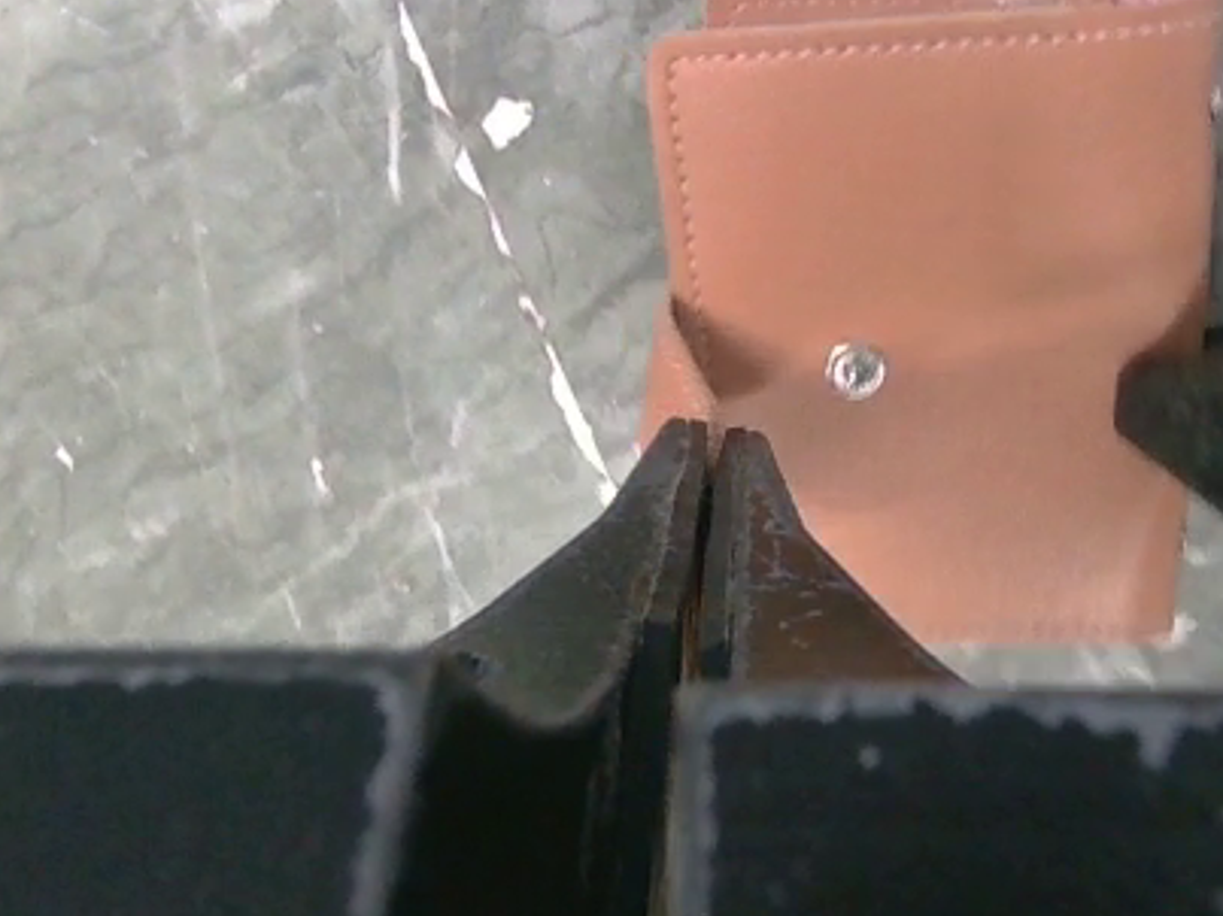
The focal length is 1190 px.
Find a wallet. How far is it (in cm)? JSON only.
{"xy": [939, 180], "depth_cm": 16.7}
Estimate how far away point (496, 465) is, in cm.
20.6
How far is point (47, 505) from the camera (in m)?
0.215
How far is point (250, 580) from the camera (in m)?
0.218
